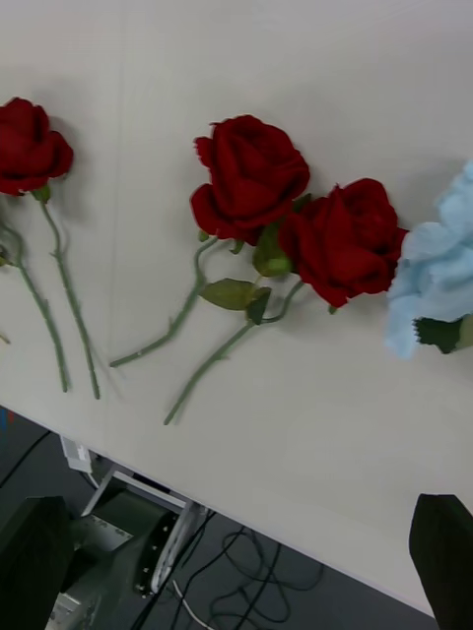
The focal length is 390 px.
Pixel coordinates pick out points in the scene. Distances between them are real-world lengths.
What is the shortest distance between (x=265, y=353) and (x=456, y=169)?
0.682ft

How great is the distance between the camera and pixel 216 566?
1.560 m

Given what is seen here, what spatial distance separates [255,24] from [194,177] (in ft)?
0.393

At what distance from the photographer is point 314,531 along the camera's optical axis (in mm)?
404

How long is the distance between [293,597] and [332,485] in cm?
143.0

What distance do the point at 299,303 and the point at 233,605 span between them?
1753 millimetres

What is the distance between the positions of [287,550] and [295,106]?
152.6 cm

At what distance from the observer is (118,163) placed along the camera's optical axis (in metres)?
0.361

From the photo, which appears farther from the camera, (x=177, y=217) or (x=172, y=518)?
(x=172, y=518)

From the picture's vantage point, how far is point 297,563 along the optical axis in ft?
4.659

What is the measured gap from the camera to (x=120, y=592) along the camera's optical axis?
57.0cm

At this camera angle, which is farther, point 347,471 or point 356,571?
point 356,571

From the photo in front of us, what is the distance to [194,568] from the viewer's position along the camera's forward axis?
1.614 meters

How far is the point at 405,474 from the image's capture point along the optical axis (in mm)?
345

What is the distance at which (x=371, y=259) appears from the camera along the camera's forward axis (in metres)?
0.236

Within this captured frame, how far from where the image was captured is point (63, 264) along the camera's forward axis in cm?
42.6

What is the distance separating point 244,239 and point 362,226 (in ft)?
0.280

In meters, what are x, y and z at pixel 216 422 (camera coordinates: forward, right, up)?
(0.410, -0.016, -0.113)

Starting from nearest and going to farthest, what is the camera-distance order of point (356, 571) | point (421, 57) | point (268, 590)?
point (421, 57), point (356, 571), point (268, 590)

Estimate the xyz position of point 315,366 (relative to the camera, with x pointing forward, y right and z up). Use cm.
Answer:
(34.6, 7.5, -4.5)

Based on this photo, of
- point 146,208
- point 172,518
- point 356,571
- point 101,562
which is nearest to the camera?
point 146,208

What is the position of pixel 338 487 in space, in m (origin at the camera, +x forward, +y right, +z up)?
(0.376, 0.104, -0.167)

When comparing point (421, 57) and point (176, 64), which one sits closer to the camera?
point (421, 57)
